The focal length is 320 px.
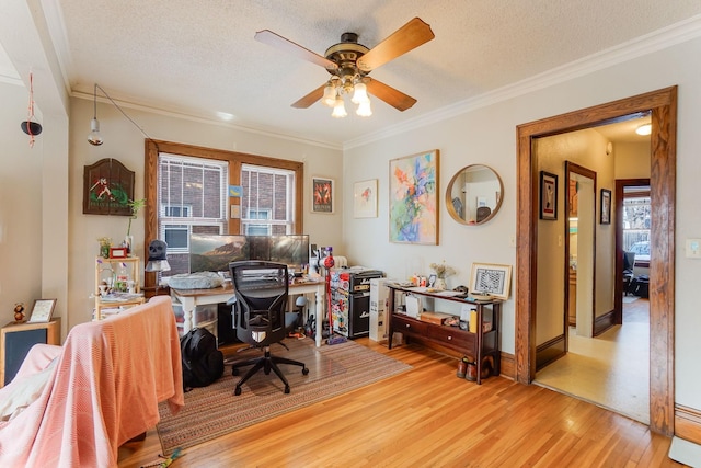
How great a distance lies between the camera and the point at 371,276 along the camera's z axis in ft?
13.4

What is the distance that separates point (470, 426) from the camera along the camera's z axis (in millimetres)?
2172

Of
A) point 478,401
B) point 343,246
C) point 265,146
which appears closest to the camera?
point 478,401

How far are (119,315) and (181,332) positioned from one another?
1943mm

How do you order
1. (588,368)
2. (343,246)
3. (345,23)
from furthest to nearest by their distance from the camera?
(343,246)
(588,368)
(345,23)

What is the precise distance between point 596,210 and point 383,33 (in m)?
3.67

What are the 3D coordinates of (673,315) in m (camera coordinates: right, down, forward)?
(2.08, 0.52, 2.09)

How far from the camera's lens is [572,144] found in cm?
358

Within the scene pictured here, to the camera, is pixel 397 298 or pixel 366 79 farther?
pixel 397 298

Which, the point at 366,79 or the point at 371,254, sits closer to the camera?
the point at 366,79

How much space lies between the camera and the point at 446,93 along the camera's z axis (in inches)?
122

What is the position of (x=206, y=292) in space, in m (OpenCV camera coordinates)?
(-1.34, 0.54, 3.02)

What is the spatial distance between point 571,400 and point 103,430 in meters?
3.02

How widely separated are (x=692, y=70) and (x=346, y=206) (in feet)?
12.1

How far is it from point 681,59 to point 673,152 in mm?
602

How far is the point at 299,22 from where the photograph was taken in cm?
202

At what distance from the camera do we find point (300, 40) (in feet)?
7.28

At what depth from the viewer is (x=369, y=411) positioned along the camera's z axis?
7.73ft

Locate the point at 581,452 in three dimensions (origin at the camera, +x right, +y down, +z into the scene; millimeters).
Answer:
(1374, 1299, 1930)

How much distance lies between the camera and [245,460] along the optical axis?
6.02ft

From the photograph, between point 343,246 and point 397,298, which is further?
point 343,246

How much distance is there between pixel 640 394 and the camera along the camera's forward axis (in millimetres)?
2615

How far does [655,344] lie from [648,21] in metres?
2.06
